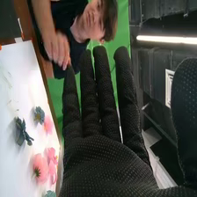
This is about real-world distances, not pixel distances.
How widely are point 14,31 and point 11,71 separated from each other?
0.085m

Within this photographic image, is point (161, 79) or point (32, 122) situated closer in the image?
point (32, 122)

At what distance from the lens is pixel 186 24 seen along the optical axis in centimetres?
157.5

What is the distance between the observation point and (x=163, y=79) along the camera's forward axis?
2009 mm

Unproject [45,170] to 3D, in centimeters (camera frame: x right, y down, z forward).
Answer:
(-14.5, 10.9, 26.4)

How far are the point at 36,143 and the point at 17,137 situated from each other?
0.074 meters

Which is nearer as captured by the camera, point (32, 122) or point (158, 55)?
point (32, 122)

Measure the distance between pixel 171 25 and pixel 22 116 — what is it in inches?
89.45

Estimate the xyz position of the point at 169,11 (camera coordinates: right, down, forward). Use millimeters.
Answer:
(1246, -872, 1757)

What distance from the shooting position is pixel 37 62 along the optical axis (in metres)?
0.388

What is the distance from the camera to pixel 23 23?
0.329 m

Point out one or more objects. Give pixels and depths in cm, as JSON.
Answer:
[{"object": "fuller pink blossom", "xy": [40, 168], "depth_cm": 25.6}]

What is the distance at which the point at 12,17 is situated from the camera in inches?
10.73

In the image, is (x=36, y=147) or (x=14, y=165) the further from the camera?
(x=36, y=147)

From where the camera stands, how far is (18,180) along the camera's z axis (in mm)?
195

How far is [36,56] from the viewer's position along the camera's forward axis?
390mm

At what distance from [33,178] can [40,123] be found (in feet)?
0.343

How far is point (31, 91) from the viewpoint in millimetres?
301
